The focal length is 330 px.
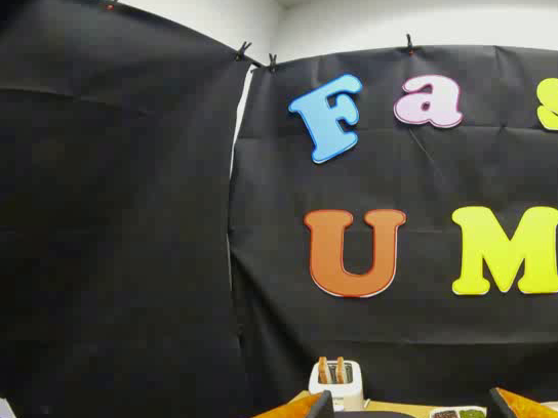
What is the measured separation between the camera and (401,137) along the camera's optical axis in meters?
0.969

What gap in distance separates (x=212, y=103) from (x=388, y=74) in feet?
2.021

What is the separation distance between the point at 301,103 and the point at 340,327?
0.866 metres

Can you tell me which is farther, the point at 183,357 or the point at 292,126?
the point at 292,126

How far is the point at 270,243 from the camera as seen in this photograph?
3.486ft

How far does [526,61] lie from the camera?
0.801 m

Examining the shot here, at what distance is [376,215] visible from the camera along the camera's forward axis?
3.147 feet

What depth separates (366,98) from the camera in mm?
1044

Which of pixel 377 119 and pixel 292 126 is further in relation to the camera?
pixel 292 126

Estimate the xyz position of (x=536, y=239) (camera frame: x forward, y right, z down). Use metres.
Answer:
(0.715, 0.726, 0.082)

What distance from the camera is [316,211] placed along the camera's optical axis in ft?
3.410

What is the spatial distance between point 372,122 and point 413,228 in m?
0.426

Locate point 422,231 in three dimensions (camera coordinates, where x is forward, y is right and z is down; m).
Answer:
(0.887, 0.417, 0.071)

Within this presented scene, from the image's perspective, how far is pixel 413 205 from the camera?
3.011ft

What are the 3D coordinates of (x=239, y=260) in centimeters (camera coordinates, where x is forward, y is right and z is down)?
(108.2, -13.8, 18.6)

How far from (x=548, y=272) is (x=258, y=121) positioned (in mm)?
1136

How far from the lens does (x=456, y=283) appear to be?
80.9 centimetres

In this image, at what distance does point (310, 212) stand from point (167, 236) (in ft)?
1.507

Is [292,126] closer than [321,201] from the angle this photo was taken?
No

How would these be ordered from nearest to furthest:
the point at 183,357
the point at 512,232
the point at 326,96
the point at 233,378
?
the point at 512,232 → the point at 183,357 → the point at 233,378 → the point at 326,96

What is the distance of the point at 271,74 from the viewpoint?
1240 millimetres

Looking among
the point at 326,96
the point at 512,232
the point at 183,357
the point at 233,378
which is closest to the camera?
the point at 512,232

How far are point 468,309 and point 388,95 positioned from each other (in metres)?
0.835
